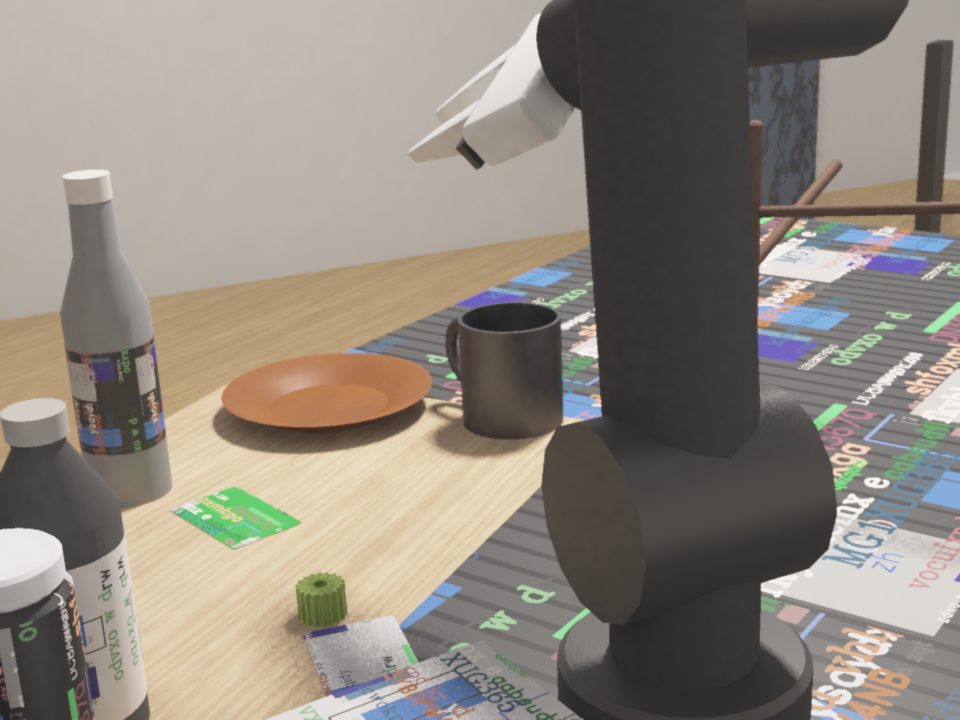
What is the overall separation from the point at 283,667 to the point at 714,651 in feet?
0.803

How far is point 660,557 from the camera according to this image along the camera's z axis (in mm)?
592

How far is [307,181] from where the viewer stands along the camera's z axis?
160.72 inches

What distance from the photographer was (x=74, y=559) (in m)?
0.637

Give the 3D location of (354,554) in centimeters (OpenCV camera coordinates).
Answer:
(-8.1, 12.5, 86.6)

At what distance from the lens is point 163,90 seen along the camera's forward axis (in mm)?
3830

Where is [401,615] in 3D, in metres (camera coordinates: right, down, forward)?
(-0.046, 0.150, 0.791)

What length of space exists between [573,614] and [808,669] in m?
0.163

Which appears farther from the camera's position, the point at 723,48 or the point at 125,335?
the point at 125,335

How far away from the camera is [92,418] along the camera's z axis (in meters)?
0.928

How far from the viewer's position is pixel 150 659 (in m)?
0.757

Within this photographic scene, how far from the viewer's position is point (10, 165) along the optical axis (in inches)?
146.36

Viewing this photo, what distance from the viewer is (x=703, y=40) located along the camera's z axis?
0.566 m

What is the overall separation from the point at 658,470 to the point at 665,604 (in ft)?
0.214

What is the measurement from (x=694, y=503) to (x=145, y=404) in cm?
47.1

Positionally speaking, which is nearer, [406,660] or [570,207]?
[406,660]

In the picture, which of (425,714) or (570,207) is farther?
(570,207)
